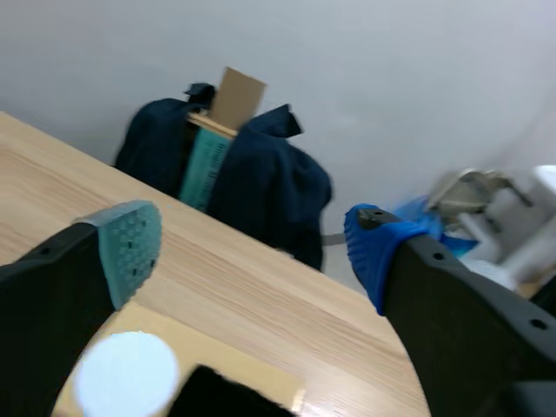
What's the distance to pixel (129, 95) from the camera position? The distance from the camera to pixel (129, 95) is 0.92 m.
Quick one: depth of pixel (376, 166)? From the viewpoint of this photo, pixel (376, 166) is 1.59 m away.
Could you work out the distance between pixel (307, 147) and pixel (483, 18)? A string stretched from pixel (307, 147) to pixel (483, 18) would measure 0.83 m.
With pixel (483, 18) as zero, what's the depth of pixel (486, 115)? Measured from the camera, pixel (486, 115) sits behind pixel (483, 18) by 0.40 m.
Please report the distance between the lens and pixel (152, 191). Measured from the camera, pixel (152, 191) is 0.58 m away.
